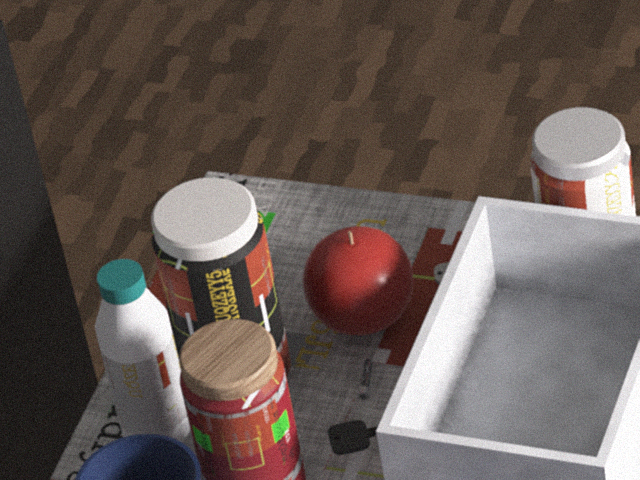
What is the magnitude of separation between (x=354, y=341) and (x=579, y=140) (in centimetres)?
21.1

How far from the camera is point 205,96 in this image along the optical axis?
3607 millimetres

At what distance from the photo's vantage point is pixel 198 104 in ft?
11.801

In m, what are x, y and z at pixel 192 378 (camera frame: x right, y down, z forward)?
(-0.080, 0.087, 1.831)

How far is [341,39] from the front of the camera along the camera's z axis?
3.654 meters

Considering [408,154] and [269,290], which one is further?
[408,154]

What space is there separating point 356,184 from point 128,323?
5.122 ft

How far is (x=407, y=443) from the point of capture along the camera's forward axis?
6.041 feet

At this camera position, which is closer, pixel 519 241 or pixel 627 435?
pixel 627 435

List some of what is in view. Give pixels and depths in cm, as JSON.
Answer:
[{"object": "key", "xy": [350, 437], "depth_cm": 195.1}]

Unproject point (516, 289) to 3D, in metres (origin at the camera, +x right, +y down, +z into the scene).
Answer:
(0.137, 0.034, 2.034)

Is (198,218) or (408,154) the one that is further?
(408,154)

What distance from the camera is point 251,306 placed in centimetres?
193.1

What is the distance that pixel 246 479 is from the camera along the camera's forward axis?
1874mm

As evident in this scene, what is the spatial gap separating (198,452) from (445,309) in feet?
0.627

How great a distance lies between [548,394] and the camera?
195.6 cm

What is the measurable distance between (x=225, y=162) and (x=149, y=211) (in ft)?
0.383

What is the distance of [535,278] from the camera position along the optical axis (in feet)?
6.629
